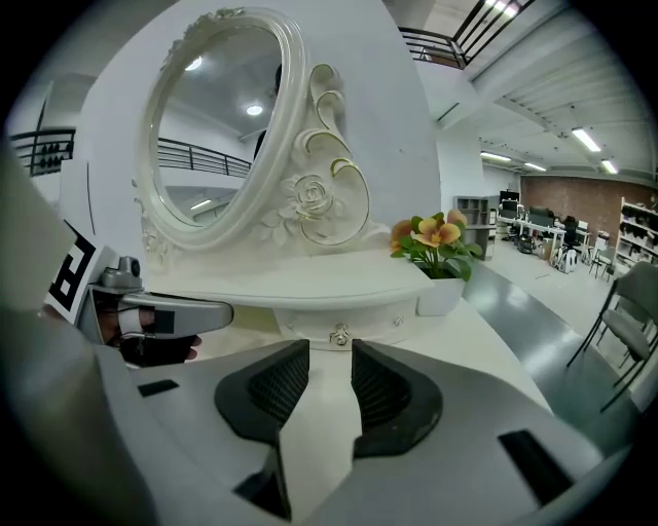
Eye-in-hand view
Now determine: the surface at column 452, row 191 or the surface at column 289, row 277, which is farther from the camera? the surface at column 452, row 191
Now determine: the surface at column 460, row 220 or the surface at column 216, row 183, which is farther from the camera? the surface at column 216, row 183
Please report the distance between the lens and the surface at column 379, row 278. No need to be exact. 16 cm
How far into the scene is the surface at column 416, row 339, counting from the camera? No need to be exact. 17 cm
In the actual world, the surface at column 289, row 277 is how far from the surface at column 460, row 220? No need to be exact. 24 cm
